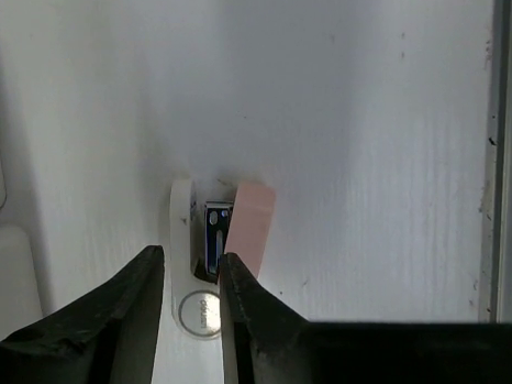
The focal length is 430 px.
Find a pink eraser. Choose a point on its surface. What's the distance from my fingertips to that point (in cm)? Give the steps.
Where the fingertips would meet: pixel (188, 260), depth ≈ 14.9 cm
Pink eraser: pixel (254, 205), depth ≈ 16.8 cm
Forward = object depth − fingertip depth = 16.8 − 14.9 = 1.9 cm
Right of the fingertips ≈ 2.5 cm
Down from the fingertips ≈ -1.9 cm
Straight-line distance = √(forward² + right² + down²) = √(1.9² + 2.5² + (-1.9)²) = 3.7 cm
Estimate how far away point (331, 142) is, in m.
0.181
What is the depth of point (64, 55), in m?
0.184
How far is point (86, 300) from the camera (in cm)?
9.7
